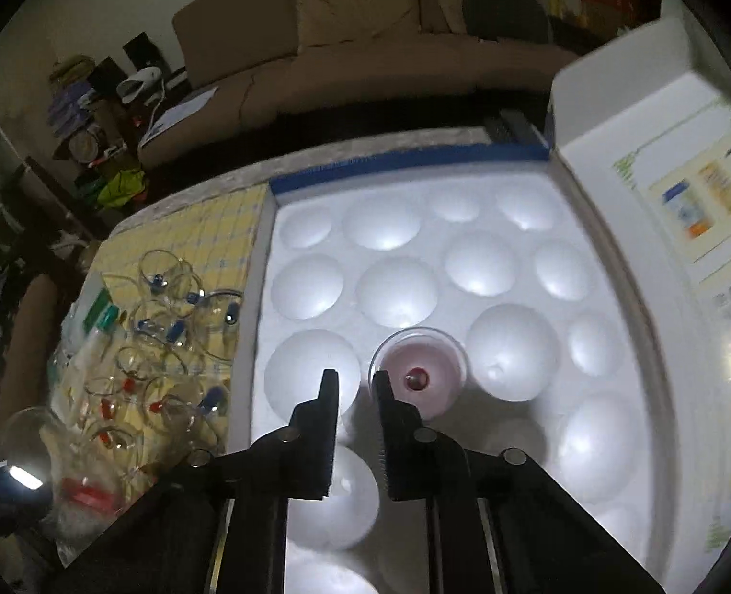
**Question:** Which is nearer in depth, the spot at pixel (581, 335) or the spot at pixel (549, 82)?
**Answer:** The spot at pixel (581, 335)

**Question:** depth check: the spot at pixel (415, 300) beyond the spot at pixel (128, 390)? Write 1 for yes and 0 for no.
**Answer:** 0

**Question:** Please give distance of the spot at pixel (431, 180) from the spot at pixel (549, 82).
**Answer:** 0.903 metres

**Question:** Which is nearer to the camera, would you say: the spot at pixel (458, 226) or the spot at pixel (504, 299)?
**Answer:** The spot at pixel (504, 299)

